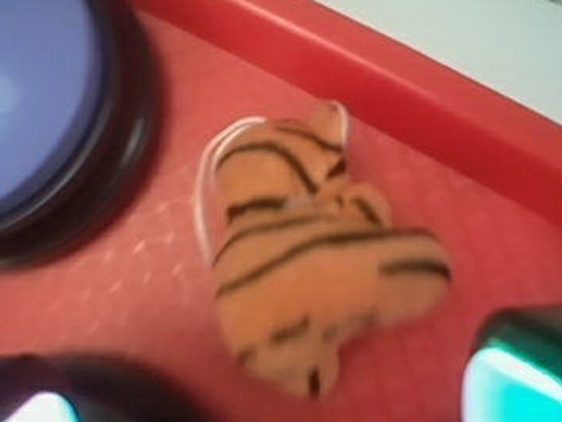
What's nearer the camera in this picture, pixel (x=397, y=2) or pixel (x=243, y=159)? pixel (x=243, y=159)
i need the depth for pixel (x=488, y=155)
Use millimetres. Number only. 127
Is the camera more than 300 mm away from pixel (x=177, y=7)? (Y/N) N
What is the distance between the camera and pixel (x=211, y=114)? Use millimetres. Number only. 139
Tell me the distance between the camera and pixel (x=192, y=140). Use millimetres. Number only. 138
Could you estimate how far pixel (x=364, y=76) is from the camera? Use millimetres. Number only. 126
how far between pixel (x=192, y=140) and pixel (x=243, y=159)
Use millimetres. Number only. 31
